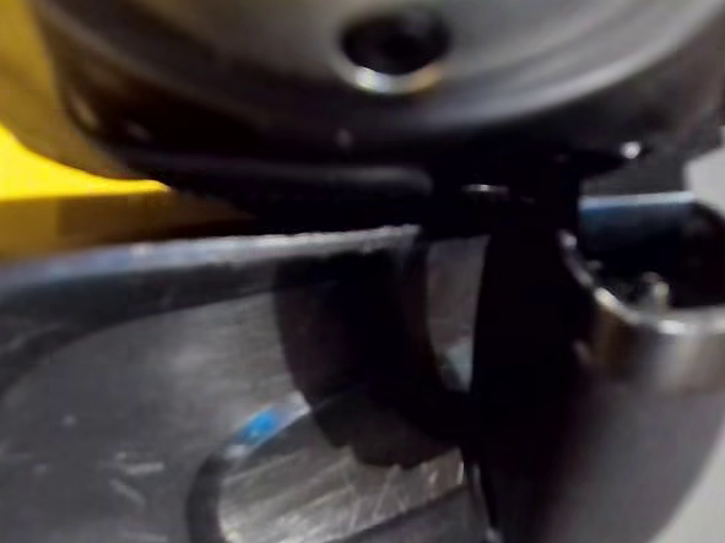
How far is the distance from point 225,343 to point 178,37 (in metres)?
0.045

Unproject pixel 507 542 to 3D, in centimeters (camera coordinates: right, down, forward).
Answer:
(2.5, 4.7, 6.1)

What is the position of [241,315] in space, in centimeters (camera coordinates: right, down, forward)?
(-2.1, 0.8, 6.4)

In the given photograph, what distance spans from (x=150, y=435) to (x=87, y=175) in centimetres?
5.1

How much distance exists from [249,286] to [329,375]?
25mm

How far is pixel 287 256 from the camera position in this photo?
0.062 meters

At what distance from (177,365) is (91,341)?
0.013 meters

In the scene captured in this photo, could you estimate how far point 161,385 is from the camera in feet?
0.206

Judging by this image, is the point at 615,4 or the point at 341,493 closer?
the point at 615,4

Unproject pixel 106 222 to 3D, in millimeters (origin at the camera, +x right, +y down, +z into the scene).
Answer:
(-48, -9, 72)

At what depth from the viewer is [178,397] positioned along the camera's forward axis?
0.064 m

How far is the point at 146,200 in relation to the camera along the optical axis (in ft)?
0.232

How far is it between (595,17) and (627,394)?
0.048 m

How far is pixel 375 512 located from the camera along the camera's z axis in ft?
0.266

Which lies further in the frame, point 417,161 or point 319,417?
point 319,417

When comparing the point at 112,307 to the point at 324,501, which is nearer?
the point at 112,307

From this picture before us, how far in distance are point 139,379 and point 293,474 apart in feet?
0.118

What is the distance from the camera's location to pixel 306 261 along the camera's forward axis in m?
0.063

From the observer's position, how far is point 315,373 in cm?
7.2

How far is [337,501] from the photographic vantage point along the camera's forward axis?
0.079 meters

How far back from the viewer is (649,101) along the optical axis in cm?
6.1
